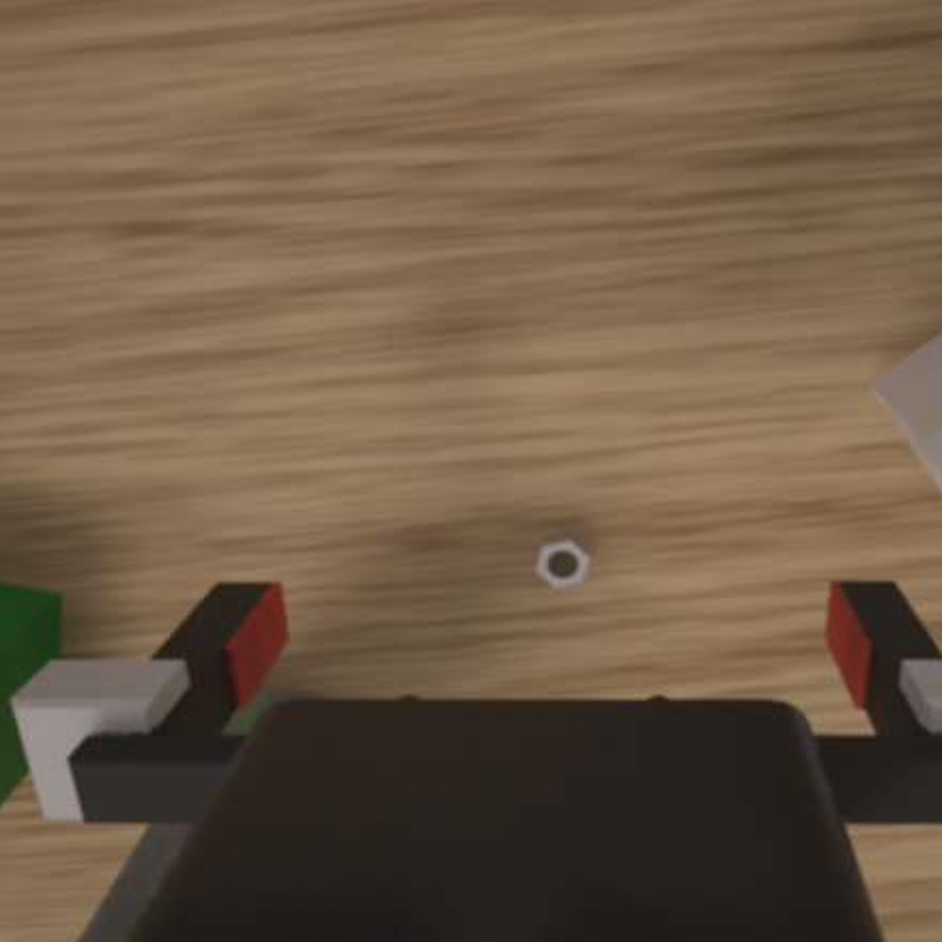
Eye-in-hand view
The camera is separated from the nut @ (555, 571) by 23.0 cm.
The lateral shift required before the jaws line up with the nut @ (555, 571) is 0.4 cm left.
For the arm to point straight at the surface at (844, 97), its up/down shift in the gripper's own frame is 9.6 cm up.
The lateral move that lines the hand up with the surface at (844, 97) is 6.3 cm right.
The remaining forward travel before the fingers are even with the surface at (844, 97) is 5.9 cm.
